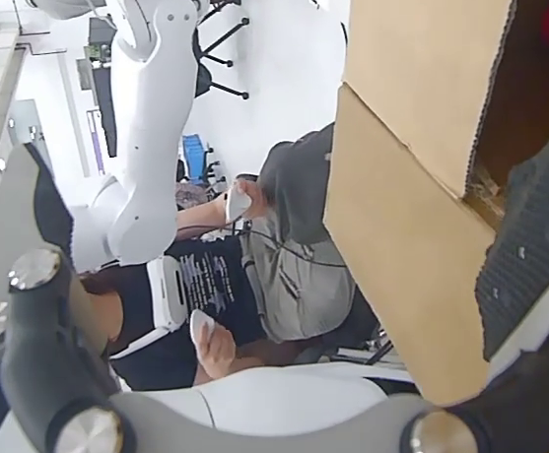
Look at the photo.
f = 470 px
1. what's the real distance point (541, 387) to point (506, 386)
0.5 centimeters.
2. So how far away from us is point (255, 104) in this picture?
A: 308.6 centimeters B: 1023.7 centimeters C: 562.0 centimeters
A
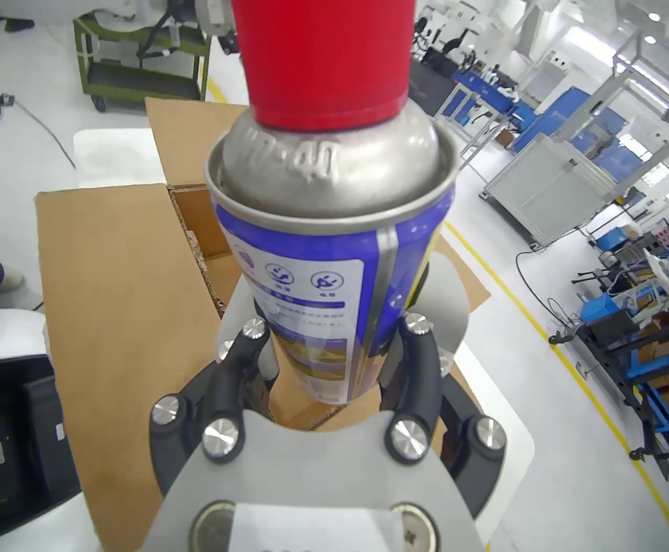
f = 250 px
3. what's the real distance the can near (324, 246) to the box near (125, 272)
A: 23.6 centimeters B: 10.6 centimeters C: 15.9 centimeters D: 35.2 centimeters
A
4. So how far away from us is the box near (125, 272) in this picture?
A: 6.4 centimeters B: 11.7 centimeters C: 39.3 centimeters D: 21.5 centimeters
D
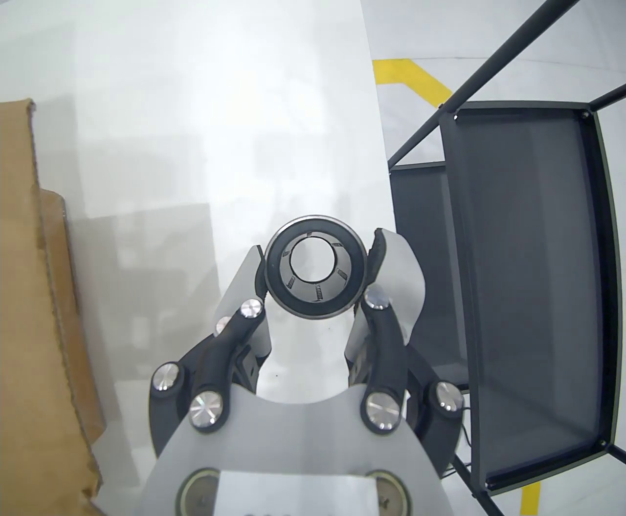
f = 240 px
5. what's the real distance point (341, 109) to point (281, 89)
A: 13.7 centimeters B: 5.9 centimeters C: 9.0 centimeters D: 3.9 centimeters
B
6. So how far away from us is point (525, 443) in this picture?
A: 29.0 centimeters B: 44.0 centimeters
B
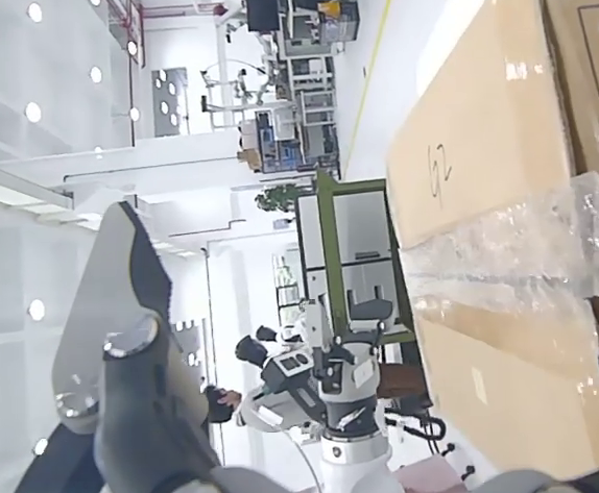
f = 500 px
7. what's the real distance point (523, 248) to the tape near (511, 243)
1.0 centimeters.
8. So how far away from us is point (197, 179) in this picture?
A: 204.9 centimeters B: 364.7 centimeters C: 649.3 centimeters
C
